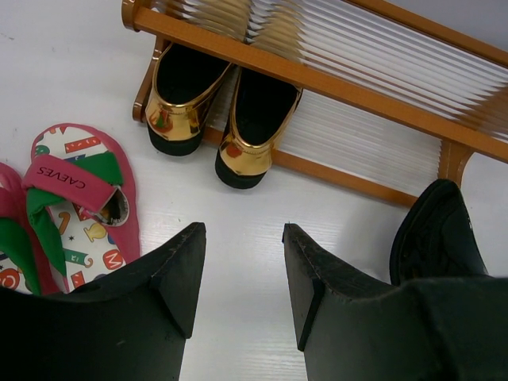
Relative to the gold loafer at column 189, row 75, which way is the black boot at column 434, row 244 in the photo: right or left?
right
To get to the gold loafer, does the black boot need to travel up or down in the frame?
up
